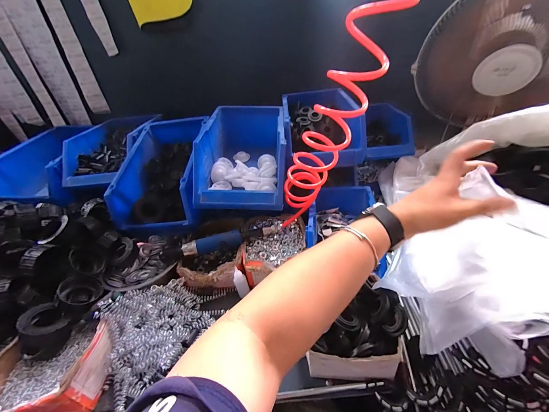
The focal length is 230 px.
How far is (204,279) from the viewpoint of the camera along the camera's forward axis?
48.2cm

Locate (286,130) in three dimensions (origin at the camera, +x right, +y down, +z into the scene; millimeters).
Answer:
(30, -188, 577)

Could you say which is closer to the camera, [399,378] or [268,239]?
[399,378]

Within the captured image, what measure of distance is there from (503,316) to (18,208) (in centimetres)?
78.8

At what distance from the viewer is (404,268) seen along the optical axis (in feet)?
1.281

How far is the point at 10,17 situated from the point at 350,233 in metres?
1.271

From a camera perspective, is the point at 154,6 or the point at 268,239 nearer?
the point at 268,239

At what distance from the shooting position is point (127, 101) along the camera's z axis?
2.842ft

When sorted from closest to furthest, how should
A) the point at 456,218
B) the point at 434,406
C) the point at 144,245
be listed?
the point at 456,218
the point at 434,406
the point at 144,245

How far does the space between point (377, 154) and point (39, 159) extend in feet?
3.604

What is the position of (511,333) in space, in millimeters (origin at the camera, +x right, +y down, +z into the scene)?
(239, 128, 235)

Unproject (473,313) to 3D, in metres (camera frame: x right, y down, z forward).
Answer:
(0.220, 0.119, 0.258)

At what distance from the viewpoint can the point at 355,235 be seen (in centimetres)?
28.1

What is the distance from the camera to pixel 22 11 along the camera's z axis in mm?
759

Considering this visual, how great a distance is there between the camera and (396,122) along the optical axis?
69.4cm

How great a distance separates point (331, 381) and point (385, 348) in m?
0.098

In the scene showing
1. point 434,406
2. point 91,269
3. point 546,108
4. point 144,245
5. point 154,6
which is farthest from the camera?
point 154,6

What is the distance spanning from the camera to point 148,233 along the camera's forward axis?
576mm

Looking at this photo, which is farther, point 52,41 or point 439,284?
point 52,41

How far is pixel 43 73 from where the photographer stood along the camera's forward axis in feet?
2.641

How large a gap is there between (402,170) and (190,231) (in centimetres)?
63.2

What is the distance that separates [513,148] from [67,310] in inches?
34.16

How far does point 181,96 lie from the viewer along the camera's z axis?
898 mm
